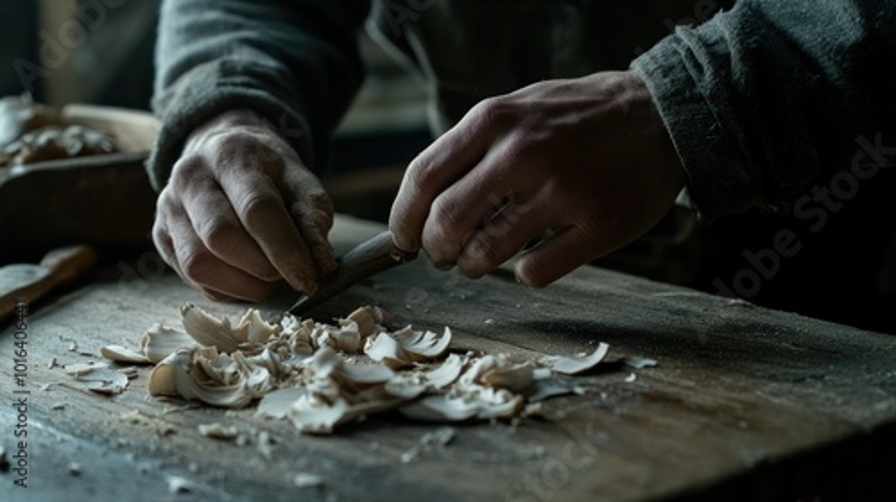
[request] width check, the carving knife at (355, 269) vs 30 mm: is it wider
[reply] no
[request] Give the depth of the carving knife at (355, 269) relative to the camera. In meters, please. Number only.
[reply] 1.017
